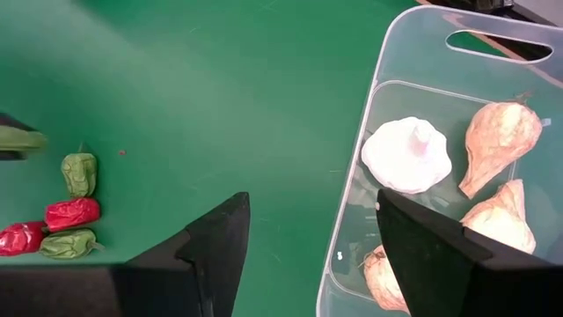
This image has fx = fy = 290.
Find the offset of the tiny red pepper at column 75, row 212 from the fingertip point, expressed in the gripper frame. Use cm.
17.3cm left, 6.4cm down, 9.7cm forward

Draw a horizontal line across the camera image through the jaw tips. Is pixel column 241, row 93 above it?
yes

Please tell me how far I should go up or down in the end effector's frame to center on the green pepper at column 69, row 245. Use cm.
8.5cm down

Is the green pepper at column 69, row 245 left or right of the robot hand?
left

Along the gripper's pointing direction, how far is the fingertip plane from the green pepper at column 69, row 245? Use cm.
8.5cm

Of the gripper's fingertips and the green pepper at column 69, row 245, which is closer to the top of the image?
the gripper's fingertips

